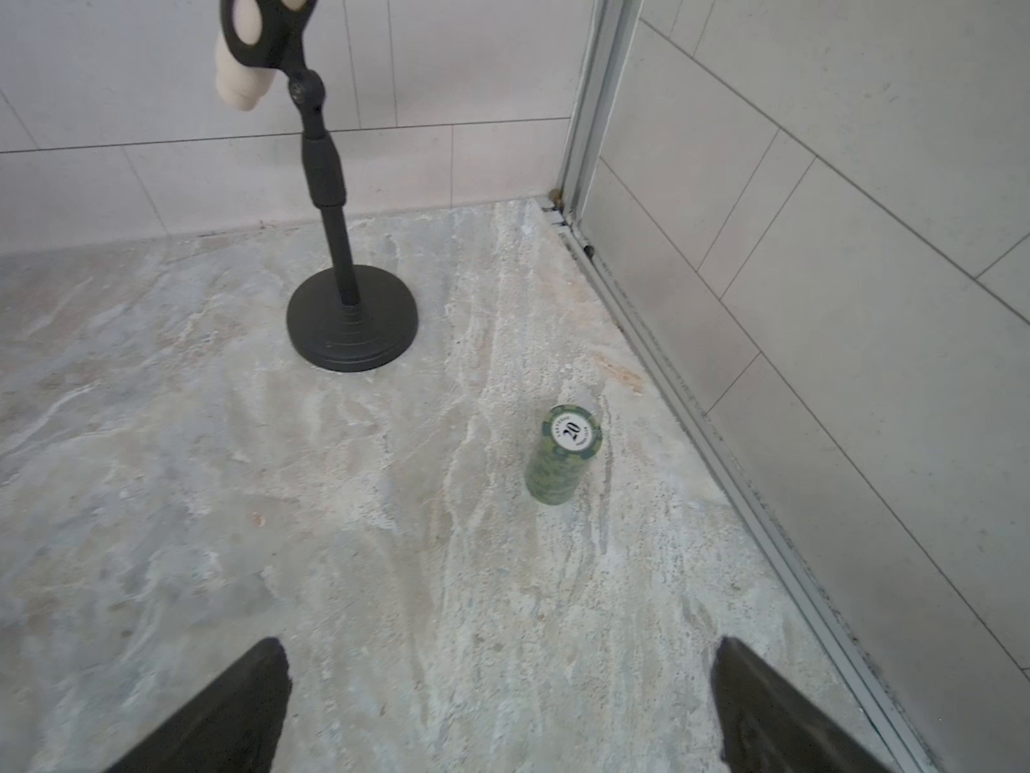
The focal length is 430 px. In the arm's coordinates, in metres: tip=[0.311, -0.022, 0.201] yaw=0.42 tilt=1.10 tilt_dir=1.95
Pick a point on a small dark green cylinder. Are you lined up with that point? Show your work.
Small dark green cylinder: at (561, 455)
Where the gripper would land, going straight down: (467, 718)
Offset right in the image ≈ 0.051 m
Offset up in the image ≈ 0.124 m
Image right, in the arm's axes = (cos(yaw), sin(yaw)) = (cos(0.42), sin(0.42)) = (0.913, 0.408)
Image up, in the arm's axes = (-sin(yaw), cos(yaw)) = (-0.408, 0.913)
Move = offset right · image right + offset up · image up = 0.051 · (0.913, 0.408) + 0.124 · (-0.408, 0.913) = (-0.004, 0.134) m
New position = tip + move = (0.311, -0.022) + (-0.004, 0.134) = (0.307, 0.112) m
Length of the move = √((-0.004)² + 0.134²) = 0.134 m
Lined up (within 0.02 m)? 0.134 ≥ 0.02, so no
